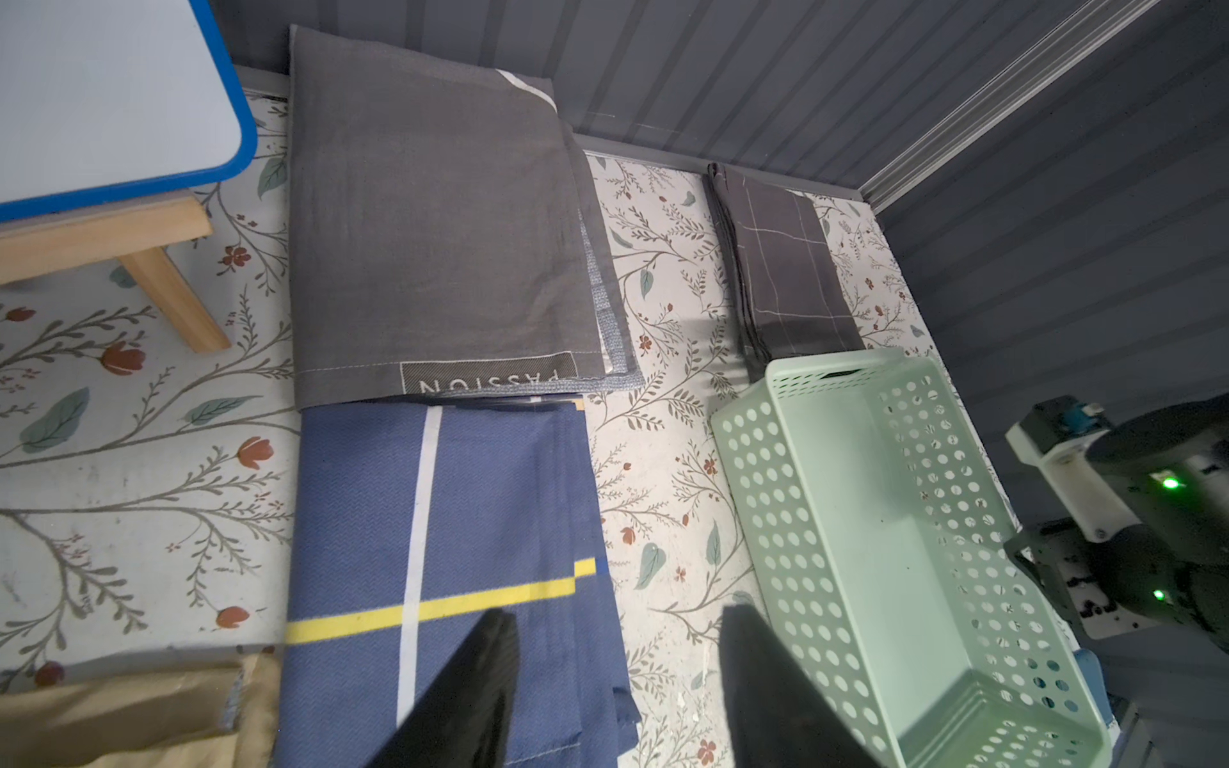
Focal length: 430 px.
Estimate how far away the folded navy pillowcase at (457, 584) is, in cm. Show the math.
Actual size ≈ 17.3 cm
Edge pixels: (289, 584), (612, 584)
Size in the image = 612 - 289 = 323 px
Distance = focal length · actual size / size in the image = 430 · 17.3 / 323 = 23.0 cm
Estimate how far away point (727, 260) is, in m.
0.457
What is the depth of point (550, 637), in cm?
25.1
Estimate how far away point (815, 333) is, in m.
0.474
